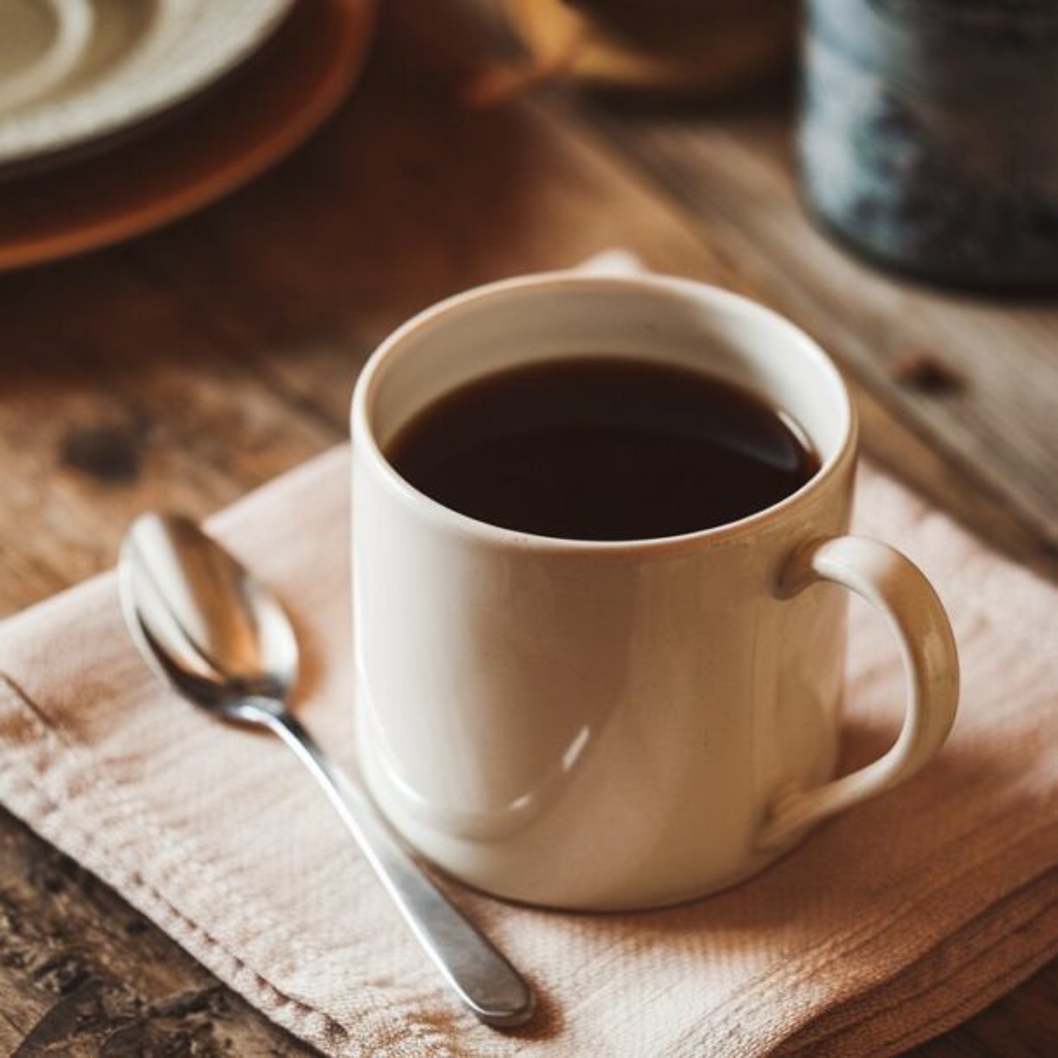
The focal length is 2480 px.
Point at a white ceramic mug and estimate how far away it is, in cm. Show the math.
Pixel: (618, 637)
Edge pixels: (540, 278), (680, 897)
Apparent span = √((680 - 540)² + (897 - 278)²) = 635 px
True span ≈ 10.6 cm
Distance = focal length · true span / apparent span = 2480 · 10.6 / 635 = 41.4 cm
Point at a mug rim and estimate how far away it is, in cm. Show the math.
Pixel: (597, 545)
Edge pixels: (351, 410), (857, 420)
Apparent span = √((857 - 351)² + (420 - 410)²) = 506 px
True span ≈ 8.4 cm
Distance = focal length · true span / apparent span = 2480 · 8.4 / 506 = 41.2 cm
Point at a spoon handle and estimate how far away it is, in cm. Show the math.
Pixel: (417, 895)
Edge pixels: (274, 711), (521, 1024)
Apparent span = √((521 - 274)² + (1024 - 711)²) = 399 px
True span ≈ 6.8 cm
Distance = focal length · true span / apparent span = 2480 · 6.8 / 399 = 42.3 cm
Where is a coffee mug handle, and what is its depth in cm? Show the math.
Pixel: (920, 672)
Edge pixels: (857, 803), (895, 550)
Apparent span = √((895 - 857)² + (803 - 550)²) = 256 px
True span ≈ 4.1 cm
Distance = focal length · true span / apparent span = 2480 · 4.1 / 256 = 39.7 cm
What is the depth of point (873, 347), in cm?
59.3
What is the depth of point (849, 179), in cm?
60.4
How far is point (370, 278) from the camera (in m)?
0.61
